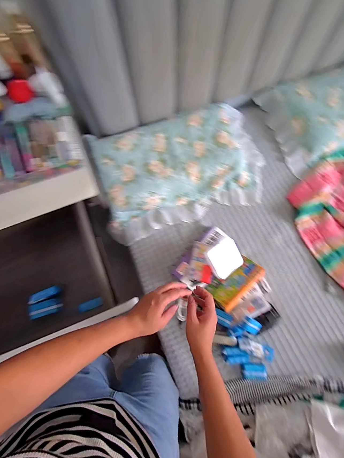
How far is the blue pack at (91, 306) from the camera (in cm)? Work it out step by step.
Opposite edges: (78, 310), (102, 300)
Physical span ≈ 7.2 cm
Span in the image = √((102 - 78)² + (310 - 300)²) = 26 px
Focal length ≈ 200 px
Distance from the camera = focal length × physical span / span in the image = 200 × 7.2 / 26 = 55.4 cm
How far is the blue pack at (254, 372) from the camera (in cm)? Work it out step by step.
Opposite edges: (242, 371), (267, 371)
Physical span ≈ 8.4 cm
Span in the image = 267 - 242 = 25 px
Distance from the camera = focal length × physical span / span in the image = 200 × 8.4 / 25 = 67.2 cm
